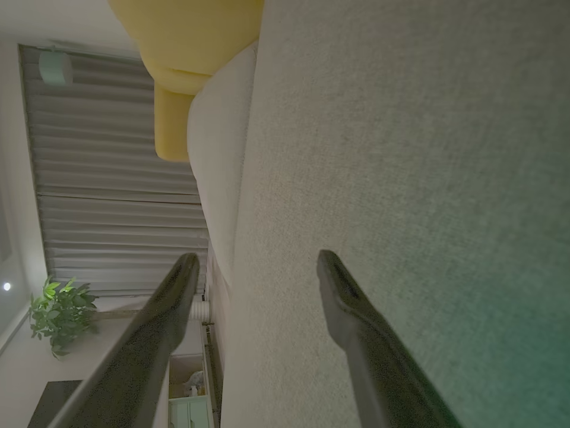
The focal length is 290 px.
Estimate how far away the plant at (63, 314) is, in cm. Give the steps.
Real size ≈ 64.6 cm
Opposite edges: (43, 287), (79, 335)
Size in pixels = sqrt((79 - 43)^2 + (335 - 287)^2) = 60 px
Depth = focal length * real size / size in pixels = 290 * 64.6 / 60 = 312.2 cm
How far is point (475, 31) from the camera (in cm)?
8.9
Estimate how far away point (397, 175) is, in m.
0.120
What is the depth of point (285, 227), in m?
0.218
